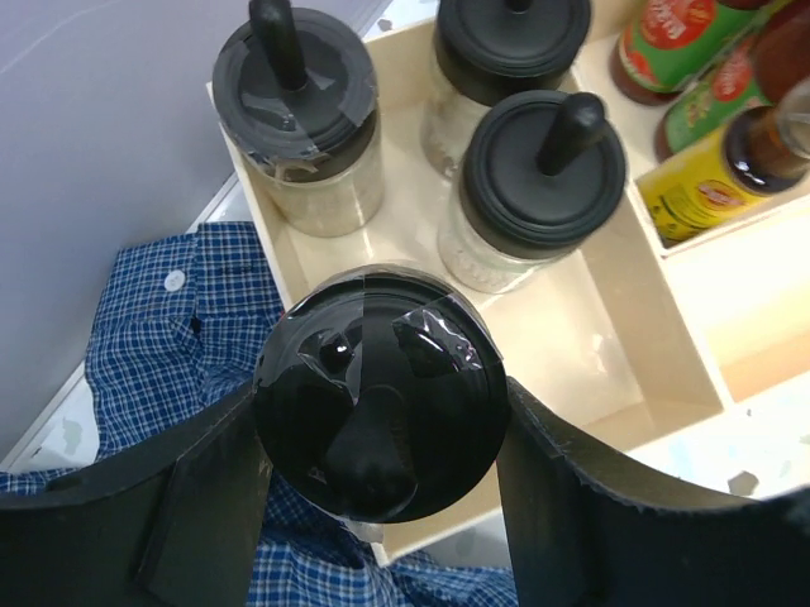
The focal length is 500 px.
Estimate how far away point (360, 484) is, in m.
0.12
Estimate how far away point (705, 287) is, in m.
0.29
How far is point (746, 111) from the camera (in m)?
0.19
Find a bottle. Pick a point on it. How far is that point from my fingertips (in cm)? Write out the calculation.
Where the fingertips would meet: at (385, 389), depth ≈ 14.8 cm
Bottle: at (752, 158), depth ≈ 18.7 cm
Forward = object depth - fingertip depth = 18.7 - 14.8 = 3.9 cm
Right of the fingertips ≈ 13.8 cm
Down from the fingertips ≈ -8.2 cm
Straight-line distance = sqrt(forward^2 + right^2 + down^2) = sqrt(3.9^2 + 13.8^2 + (-8.2)^2) = 16.5 cm
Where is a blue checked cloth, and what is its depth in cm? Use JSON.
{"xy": [170, 353], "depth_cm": 26.7}
